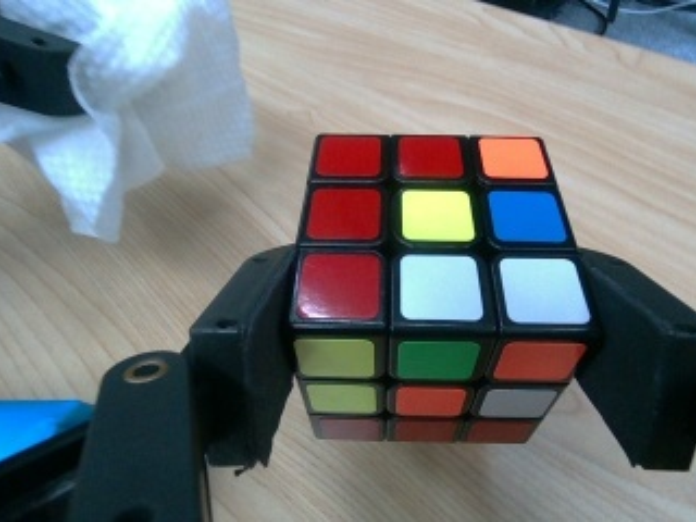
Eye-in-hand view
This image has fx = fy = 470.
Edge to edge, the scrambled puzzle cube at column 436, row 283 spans 4.7 centimeters.
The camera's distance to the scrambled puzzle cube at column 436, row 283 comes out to 7.7 centimeters.
